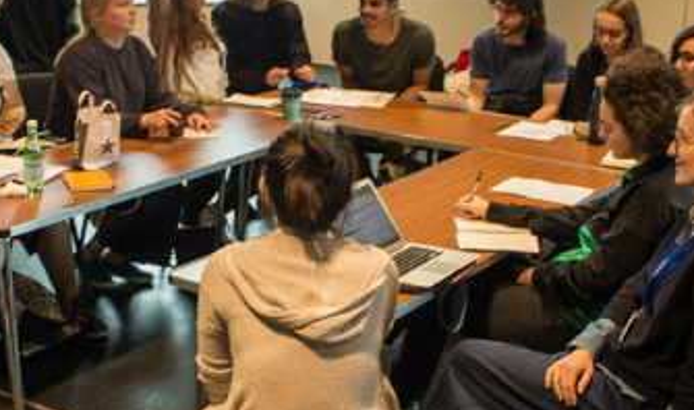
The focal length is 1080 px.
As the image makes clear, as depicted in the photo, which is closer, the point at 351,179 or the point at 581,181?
the point at 351,179

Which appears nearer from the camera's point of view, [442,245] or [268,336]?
[268,336]

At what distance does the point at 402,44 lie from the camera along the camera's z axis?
17.1 ft

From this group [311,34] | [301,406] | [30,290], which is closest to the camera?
[301,406]

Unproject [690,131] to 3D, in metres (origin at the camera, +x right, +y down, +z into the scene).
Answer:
(0.72, -0.15, 2.43)

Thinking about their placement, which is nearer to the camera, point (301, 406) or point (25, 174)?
point (301, 406)

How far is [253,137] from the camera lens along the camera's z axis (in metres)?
4.18

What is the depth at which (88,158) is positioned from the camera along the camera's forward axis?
3524mm

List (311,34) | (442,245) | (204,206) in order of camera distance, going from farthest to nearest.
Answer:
1. (311,34)
2. (204,206)
3. (442,245)

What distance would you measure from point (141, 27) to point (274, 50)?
3.25 metres

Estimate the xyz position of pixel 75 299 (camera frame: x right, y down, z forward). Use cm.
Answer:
(-98, 34, 383)

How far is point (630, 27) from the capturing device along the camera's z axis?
4590mm

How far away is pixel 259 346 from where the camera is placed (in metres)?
1.96

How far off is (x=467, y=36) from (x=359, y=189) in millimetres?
5318

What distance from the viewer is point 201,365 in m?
2.11

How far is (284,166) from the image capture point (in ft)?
6.72

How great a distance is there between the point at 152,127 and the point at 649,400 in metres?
2.31

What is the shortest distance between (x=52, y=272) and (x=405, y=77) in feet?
6.97

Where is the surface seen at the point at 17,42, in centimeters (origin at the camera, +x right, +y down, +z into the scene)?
(-232, -115, 747)

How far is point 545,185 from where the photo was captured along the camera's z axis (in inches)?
144

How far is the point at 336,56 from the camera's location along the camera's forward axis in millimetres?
5329

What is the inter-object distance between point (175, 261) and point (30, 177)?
4.38 ft

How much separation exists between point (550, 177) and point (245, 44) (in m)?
1.93
